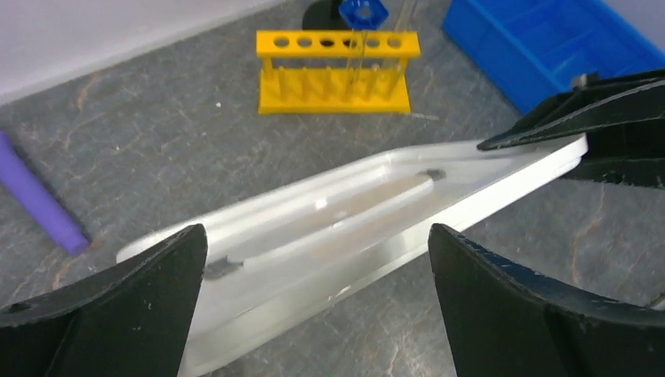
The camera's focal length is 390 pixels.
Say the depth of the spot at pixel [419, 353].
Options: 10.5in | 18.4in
18.4in
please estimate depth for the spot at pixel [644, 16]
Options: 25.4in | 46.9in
25.4in
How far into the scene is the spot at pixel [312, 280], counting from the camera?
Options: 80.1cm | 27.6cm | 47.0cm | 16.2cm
16.2cm
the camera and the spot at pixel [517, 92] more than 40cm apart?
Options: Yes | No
Yes
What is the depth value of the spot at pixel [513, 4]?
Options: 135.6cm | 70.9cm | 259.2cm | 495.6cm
70.9cm
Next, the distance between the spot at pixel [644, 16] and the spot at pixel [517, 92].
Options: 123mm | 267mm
267mm
